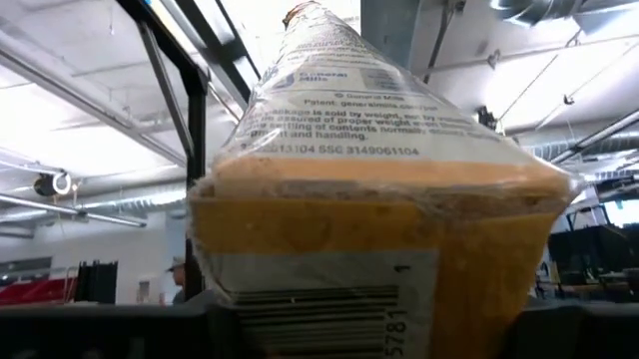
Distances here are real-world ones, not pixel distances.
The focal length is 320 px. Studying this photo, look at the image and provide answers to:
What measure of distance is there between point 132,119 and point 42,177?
7.211 feet

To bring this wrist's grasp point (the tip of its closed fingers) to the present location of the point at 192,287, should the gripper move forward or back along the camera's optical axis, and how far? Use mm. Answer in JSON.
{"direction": "forward", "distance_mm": 561}

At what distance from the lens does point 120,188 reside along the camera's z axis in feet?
14.83

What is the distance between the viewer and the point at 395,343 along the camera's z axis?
2.17 inches

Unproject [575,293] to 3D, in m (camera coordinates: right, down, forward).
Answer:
(3.490, 1.508, 4.297)

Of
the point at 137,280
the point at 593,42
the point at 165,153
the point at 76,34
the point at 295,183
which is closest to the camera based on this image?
the point at 295,183

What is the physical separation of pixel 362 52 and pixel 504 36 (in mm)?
3094

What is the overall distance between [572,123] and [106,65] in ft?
17.22

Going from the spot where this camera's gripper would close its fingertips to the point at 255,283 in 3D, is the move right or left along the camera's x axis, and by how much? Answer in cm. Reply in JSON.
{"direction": "left", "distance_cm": 2.0}

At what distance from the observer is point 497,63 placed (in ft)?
9.26

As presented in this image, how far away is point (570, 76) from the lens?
10.267 feet

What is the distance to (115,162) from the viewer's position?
4096 mm

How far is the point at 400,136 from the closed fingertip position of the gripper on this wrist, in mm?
55

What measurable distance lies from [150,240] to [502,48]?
4749 millimetres

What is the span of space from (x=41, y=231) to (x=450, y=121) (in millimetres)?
5830

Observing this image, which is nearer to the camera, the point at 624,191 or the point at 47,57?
the point at 47,57

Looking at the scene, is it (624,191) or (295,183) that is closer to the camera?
(295,183)

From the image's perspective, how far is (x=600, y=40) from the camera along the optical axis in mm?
2669

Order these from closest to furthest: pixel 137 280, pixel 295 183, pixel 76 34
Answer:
pixel 295 183, pixel 76 34, pixel 137 280

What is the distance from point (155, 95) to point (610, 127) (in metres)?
5.04

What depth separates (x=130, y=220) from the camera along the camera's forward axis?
463.9 cm

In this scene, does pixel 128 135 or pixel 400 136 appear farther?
pixel 128 135

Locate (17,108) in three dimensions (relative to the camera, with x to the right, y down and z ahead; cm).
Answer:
(-271.3, -66.9, 290.2)

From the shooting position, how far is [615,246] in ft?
13.12

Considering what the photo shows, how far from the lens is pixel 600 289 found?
4.04 meters

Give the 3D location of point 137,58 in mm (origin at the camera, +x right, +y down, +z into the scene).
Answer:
(-1446, -998, 2585)

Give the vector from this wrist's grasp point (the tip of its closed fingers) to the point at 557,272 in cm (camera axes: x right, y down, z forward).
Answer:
(347.8, 129.8, 450.7)
